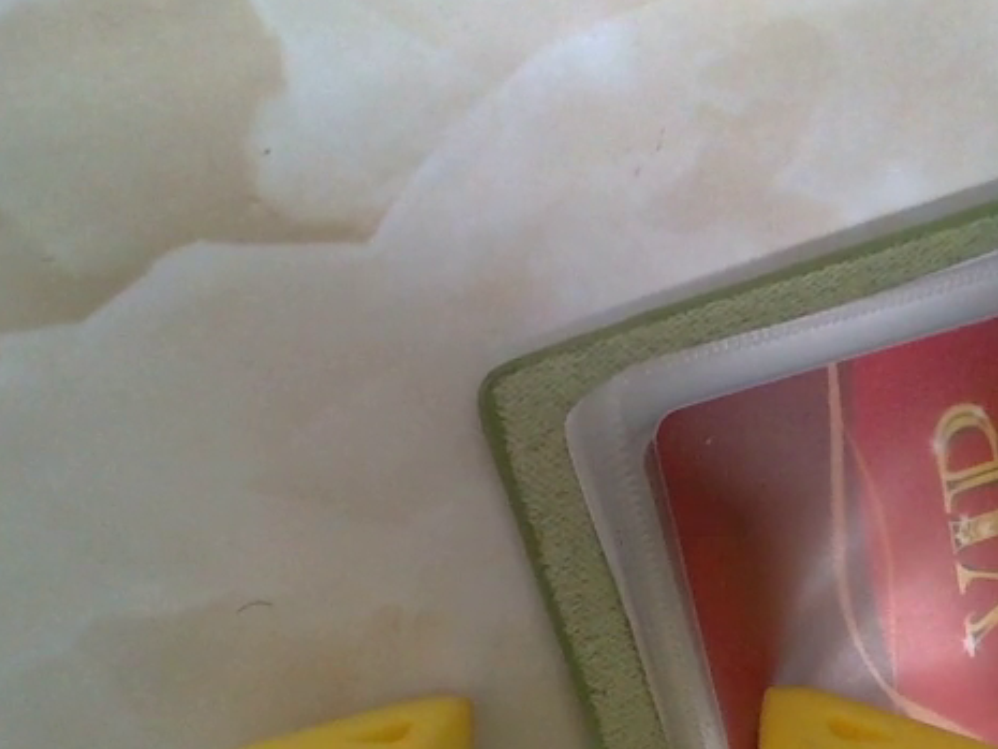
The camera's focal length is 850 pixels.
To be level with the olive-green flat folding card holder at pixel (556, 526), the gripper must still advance 0.007 meters.
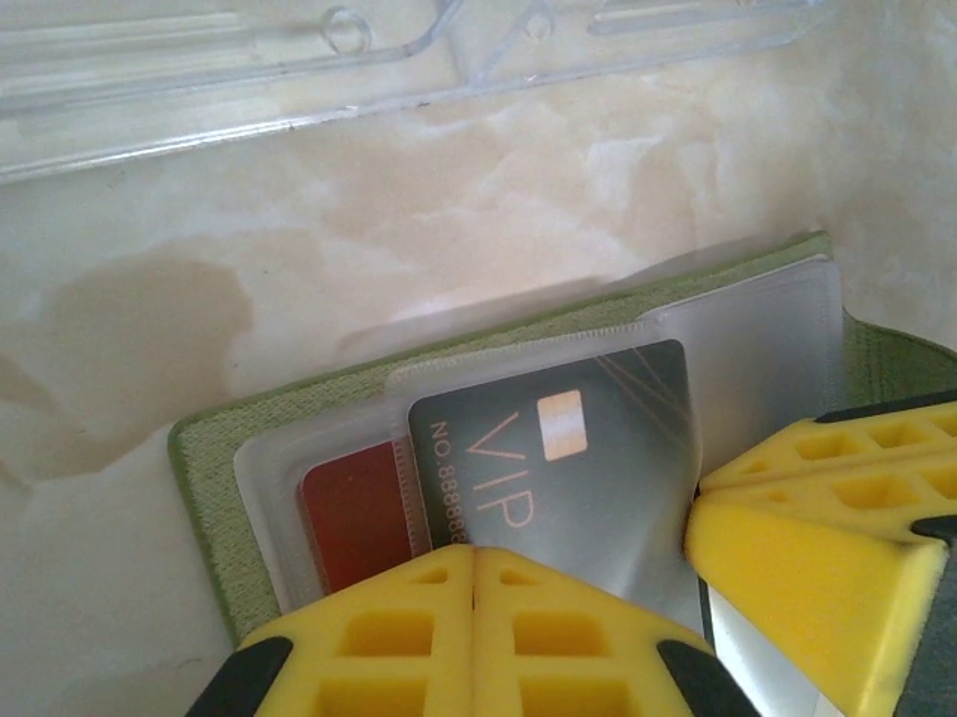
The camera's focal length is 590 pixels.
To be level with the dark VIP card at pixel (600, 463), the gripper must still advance 0.016 meters.
